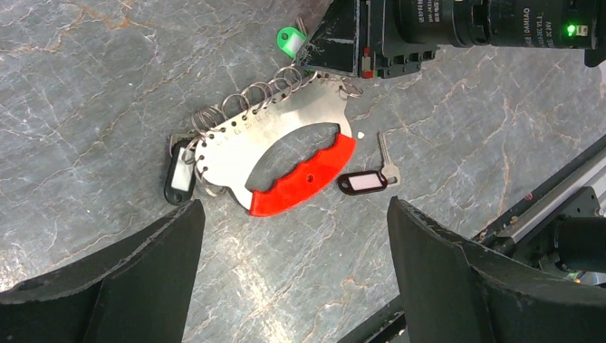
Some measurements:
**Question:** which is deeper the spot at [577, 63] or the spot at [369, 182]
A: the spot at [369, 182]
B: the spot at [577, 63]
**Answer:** B

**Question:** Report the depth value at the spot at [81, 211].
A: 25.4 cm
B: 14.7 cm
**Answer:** A

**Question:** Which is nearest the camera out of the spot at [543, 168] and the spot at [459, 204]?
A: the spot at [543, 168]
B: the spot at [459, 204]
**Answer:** B

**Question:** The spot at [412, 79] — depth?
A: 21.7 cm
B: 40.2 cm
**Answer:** B

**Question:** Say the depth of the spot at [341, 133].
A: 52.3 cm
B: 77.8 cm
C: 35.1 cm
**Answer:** C

